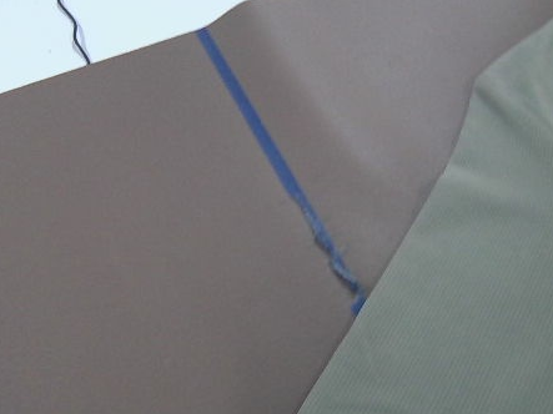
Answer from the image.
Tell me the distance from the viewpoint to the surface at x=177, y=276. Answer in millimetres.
365
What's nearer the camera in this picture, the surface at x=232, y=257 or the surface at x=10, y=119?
surface at x=232, y=257
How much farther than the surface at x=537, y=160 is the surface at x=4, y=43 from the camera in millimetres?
294
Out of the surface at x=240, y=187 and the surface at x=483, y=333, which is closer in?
surface at x=483, y=333
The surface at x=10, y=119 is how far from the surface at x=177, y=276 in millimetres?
204
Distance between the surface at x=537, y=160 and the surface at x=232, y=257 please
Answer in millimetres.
221
